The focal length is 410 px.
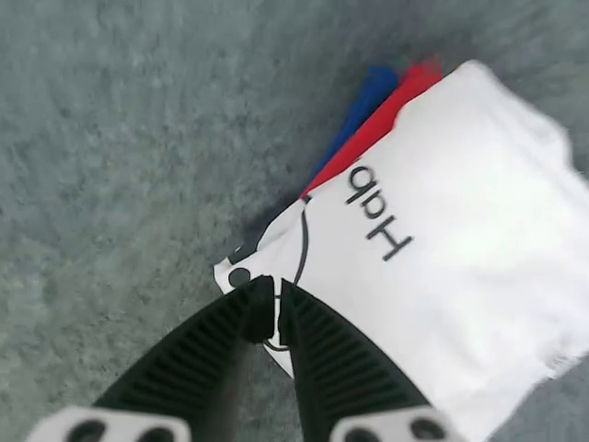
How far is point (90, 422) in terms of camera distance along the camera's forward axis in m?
0.072

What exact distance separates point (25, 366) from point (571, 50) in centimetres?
37.4

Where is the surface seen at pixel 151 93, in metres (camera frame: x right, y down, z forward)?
(-0.083, -0.070, 0.229)

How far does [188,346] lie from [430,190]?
147mm

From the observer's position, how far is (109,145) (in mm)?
229

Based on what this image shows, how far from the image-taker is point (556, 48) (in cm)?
25.2

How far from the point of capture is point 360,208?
205 mm

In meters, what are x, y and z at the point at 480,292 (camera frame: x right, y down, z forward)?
(0.090, 0.036, 0.210)

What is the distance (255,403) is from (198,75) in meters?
0.195

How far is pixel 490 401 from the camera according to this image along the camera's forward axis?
215 mm

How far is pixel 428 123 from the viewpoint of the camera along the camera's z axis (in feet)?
0.672

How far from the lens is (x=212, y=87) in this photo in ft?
0.760

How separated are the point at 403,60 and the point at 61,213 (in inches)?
8.34

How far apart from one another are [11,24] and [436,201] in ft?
0.787

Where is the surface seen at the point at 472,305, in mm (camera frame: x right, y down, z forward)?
(85, 42, 210)

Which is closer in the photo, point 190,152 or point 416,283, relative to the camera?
point 416,283

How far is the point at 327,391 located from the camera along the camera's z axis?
88mm

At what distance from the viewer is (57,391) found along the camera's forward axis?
0.240 metres

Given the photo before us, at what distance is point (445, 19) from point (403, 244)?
0.138 m

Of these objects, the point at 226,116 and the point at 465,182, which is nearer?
the point at 465,182

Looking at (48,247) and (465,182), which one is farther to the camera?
(48,247)
